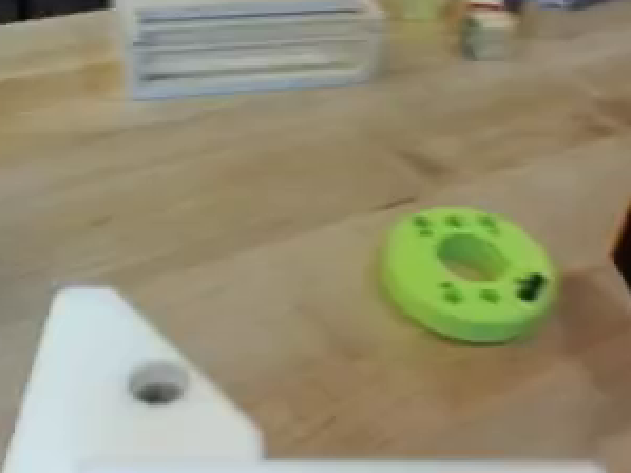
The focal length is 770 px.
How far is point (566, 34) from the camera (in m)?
0.675
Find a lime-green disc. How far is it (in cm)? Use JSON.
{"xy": [467, 269], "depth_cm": 42.5}
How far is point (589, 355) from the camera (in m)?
0.382
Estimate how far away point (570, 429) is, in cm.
34.6
